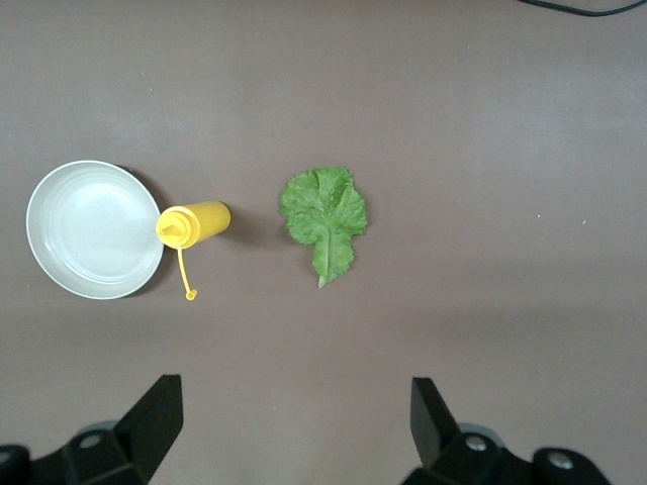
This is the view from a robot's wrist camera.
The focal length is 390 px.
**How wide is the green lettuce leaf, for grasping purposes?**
0.11 m

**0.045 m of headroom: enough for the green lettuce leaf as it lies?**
yes

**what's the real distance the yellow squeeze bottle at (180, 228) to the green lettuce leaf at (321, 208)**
0.20 m

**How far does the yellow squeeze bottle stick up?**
0.15 m

